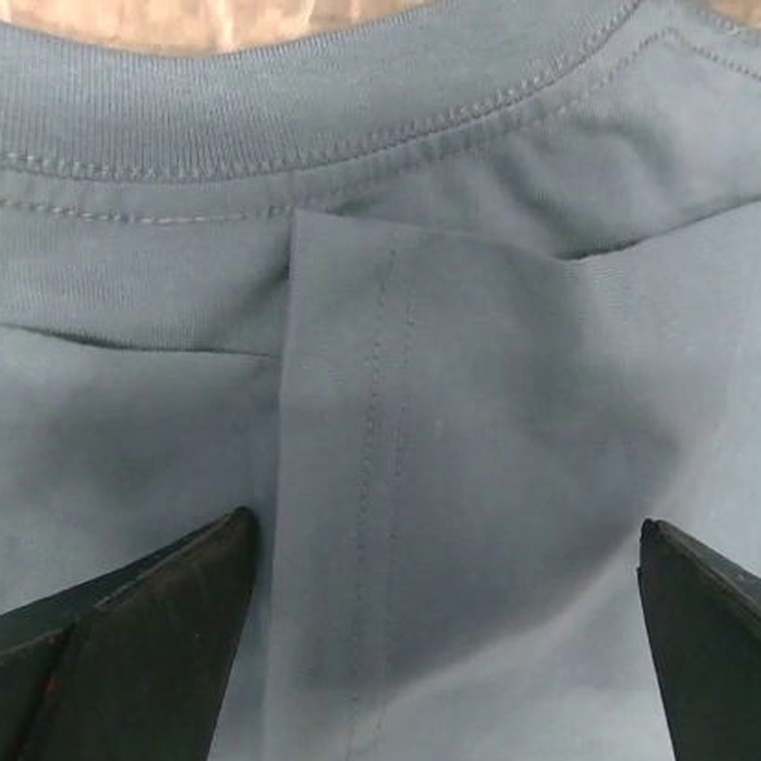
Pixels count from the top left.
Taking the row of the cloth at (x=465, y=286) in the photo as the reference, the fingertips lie below it.
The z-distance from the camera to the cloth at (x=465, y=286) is 14 centimetres.
